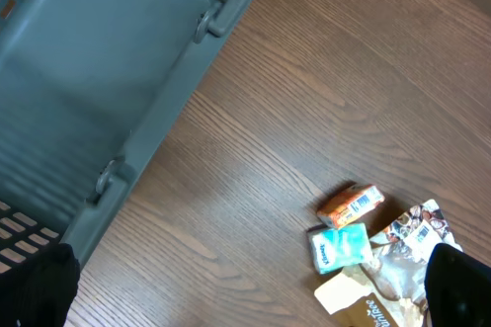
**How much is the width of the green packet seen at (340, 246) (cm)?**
about 5 cm

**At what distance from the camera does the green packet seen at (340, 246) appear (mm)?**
about 425 mm

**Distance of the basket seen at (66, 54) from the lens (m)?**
about 0.41 m

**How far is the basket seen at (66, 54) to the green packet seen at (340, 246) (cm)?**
about 43 cm

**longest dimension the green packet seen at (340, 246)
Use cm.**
about 8 cm

